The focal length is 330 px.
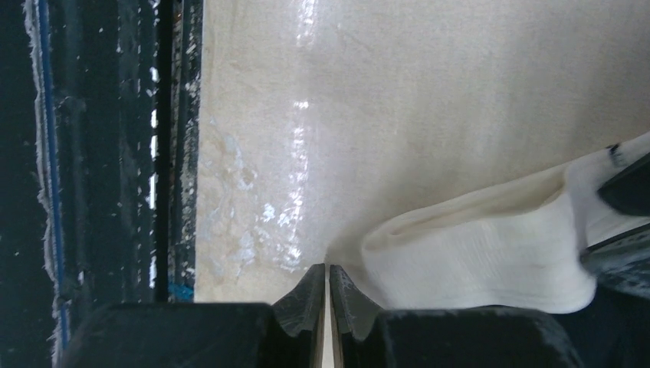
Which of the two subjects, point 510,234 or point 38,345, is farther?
point 38,345

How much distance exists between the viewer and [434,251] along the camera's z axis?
138 millimetres

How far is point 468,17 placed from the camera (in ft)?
0.408

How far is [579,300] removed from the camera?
12.5cm

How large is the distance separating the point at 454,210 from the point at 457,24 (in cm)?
7.2

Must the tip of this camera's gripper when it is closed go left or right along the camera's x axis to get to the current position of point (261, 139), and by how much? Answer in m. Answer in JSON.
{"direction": "left", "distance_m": 0.030}

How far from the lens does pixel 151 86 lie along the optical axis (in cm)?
15.7

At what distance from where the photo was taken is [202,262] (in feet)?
0.575

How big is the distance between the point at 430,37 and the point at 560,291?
0.110 meters

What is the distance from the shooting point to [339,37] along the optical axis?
0.137 m

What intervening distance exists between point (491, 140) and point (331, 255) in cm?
8.5

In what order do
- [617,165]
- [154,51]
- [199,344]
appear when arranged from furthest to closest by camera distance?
[154,51] → [617,165] → [199,344]

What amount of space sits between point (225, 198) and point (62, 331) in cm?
14.2

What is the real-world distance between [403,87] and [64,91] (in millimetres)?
167

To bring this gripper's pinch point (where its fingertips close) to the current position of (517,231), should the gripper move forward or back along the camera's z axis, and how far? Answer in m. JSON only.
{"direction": "back", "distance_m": 0.022}

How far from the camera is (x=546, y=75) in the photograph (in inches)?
4.83

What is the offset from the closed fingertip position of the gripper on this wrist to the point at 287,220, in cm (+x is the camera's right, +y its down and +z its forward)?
(-1.9, -2.1, 1.3)

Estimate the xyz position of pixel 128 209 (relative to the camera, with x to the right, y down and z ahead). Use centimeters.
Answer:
(-10.7, 1.1, 17.4)

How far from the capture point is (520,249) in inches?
4.95

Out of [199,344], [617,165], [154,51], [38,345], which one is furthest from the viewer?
[38,345]

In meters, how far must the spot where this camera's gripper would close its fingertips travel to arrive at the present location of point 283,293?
0.035

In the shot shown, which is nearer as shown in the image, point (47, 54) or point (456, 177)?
point (456, 177)

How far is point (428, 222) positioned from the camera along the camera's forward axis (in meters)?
0.140

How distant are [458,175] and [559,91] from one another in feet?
0.154

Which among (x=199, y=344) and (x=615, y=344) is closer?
(x=199, y=344)

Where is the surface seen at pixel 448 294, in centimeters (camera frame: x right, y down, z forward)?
(5.1, 4.6, 14.3)

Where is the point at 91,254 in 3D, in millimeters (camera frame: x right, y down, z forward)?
(-134, 37, 184)
